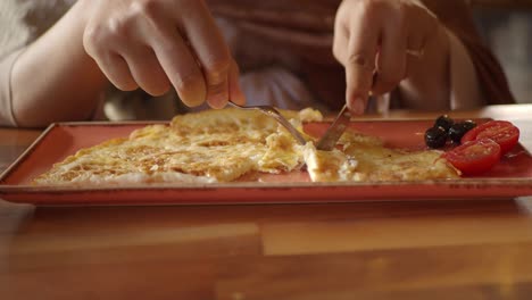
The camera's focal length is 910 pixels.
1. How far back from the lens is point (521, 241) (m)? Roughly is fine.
0.41
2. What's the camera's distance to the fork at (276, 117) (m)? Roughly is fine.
0.53
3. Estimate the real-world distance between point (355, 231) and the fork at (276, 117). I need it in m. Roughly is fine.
0.13
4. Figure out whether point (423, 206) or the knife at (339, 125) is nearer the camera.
point (423, 206)
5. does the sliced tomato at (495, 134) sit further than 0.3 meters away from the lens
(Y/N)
Y
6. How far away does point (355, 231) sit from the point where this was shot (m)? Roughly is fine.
0.42
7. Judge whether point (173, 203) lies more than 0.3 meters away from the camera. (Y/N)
Y
